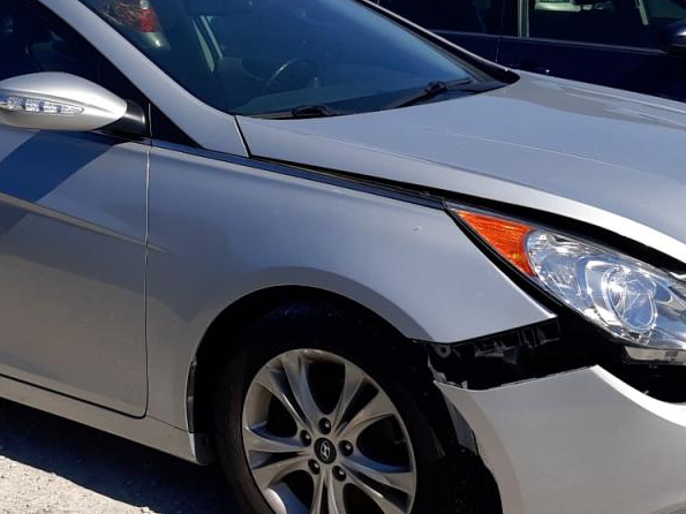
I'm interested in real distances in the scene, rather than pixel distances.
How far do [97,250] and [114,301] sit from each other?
5.9 inches

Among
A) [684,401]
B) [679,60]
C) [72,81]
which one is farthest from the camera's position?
[679,60]

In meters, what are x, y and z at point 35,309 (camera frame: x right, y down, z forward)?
(-0.91, 0.15, 3.67)

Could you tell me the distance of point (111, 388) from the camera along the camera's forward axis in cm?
358

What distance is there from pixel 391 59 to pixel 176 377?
1403 mm

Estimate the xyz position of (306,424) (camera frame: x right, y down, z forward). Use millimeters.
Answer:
(-95, 427, 3210)

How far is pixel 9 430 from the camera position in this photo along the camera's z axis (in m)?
4.28

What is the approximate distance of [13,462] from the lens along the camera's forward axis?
4.02 metres

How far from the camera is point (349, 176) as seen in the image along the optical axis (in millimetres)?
3209

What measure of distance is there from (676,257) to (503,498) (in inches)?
27.0

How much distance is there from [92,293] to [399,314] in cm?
100

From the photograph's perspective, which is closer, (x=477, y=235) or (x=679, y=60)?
(x=477, y=235)

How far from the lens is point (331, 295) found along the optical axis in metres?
3.13

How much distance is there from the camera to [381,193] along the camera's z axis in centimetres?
314

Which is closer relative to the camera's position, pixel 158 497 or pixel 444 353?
pixel 444 353

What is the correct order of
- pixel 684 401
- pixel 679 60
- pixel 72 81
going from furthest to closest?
pixel 679 60, pixel 72 81, pixel 684 401

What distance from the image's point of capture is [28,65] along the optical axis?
3.84m

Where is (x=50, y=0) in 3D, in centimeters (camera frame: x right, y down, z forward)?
(-89, -78, 379)

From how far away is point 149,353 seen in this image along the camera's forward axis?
345 centimetres

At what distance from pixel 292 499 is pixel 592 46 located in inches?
147

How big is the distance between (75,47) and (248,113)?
1.96 ft

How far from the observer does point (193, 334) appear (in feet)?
11.0

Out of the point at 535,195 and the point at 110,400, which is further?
the point at 110,400
